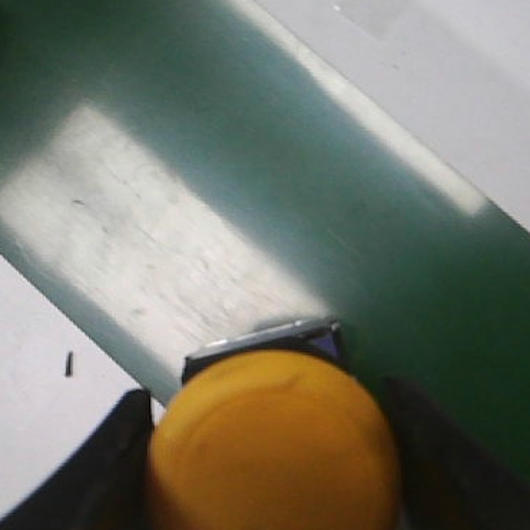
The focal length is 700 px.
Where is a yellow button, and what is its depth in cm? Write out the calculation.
Pixel: (275, 487)
Opposite edges: (148, 479), (398, 479)
Size in the image = 398 - 148 = 250 px
Actual size: about 3.4 cm
Depth = focal length * actual size / size in the image = 700 * 3.4 / 250 = 9.5 cm
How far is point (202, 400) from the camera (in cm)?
9.7
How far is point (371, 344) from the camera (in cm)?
27.4
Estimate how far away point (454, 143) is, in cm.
35.6
